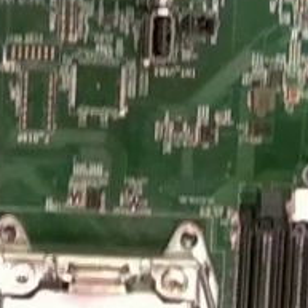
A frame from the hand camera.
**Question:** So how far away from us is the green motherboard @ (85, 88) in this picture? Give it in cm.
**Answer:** 19 cm.

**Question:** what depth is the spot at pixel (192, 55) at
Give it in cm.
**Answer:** 20 cm.

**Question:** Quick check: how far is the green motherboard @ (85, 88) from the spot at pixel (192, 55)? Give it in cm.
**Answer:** 3 cm.

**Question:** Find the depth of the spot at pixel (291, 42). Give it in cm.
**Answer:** 20 cm.

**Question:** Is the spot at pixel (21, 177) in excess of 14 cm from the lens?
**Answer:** Yes.

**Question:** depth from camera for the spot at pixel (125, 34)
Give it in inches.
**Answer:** 8 in.

